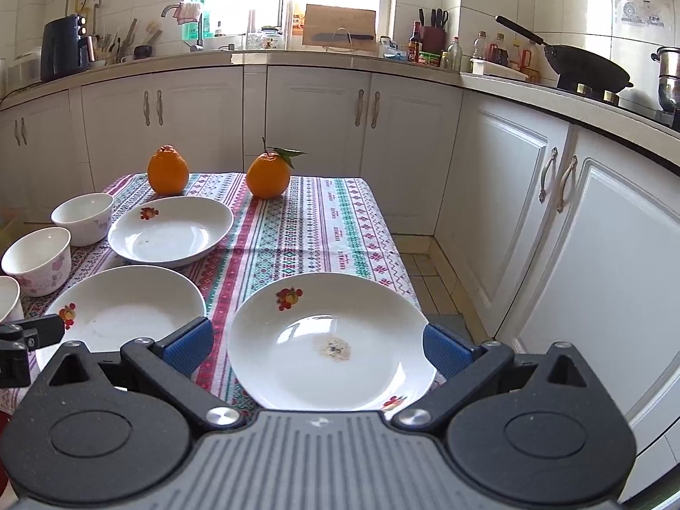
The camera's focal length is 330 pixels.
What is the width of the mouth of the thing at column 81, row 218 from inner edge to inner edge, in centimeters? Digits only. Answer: 10
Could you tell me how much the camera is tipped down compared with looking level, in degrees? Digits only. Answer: 32
